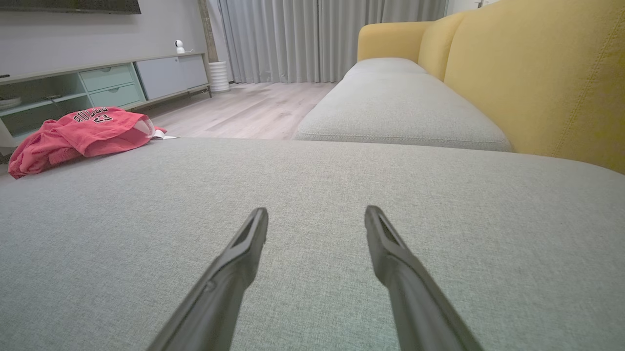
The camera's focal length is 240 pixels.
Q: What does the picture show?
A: A gripper's two fingers are over a grey cushioned seat in a living room, with a yellow-backed sofa, a crumpled red garment and a low cabinet beyond.
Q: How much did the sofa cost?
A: The photo can't tell me what the sofa cost.
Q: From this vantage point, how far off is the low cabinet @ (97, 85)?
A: 173 centimetres
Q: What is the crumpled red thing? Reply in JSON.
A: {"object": "garment"}
